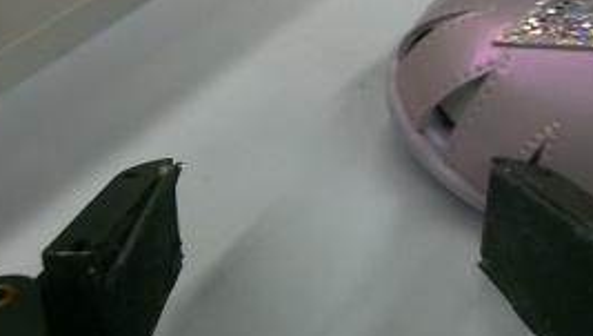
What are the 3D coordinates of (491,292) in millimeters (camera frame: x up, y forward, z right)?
(-29, 114, 46)

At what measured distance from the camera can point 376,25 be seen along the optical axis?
0.166 meters

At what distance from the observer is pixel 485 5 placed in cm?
10.6

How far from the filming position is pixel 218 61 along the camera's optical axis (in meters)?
0.159

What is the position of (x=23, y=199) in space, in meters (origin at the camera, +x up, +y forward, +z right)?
(-0.009, 0.132, -0.075)

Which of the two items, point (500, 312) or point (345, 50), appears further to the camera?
point (345, 50)

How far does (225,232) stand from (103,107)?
0.198 ft

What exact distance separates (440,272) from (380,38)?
0.082 meters

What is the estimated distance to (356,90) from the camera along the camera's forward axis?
0.150 metres

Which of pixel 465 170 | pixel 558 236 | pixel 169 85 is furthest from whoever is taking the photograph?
pixel 169 85

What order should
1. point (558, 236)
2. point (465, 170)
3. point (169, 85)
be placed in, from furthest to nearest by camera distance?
point (169, 85) → point (465, 170) → point (558, 236)

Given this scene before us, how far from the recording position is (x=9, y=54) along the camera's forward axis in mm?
153

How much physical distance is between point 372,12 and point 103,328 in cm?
14.0

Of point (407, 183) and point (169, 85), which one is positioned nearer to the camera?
point (407, 183)

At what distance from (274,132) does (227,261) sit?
4.1cm

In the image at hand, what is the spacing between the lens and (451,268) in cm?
11.7

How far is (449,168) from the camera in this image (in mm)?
108

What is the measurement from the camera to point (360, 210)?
126 millimetres

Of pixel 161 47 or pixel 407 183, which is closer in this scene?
pixel 407 183

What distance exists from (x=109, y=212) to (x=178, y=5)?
121 millimetres

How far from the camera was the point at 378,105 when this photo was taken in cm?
14.6

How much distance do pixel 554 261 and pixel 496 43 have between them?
4.7cm

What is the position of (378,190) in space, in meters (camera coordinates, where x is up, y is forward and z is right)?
(-0.006, 0.130, 0.022)
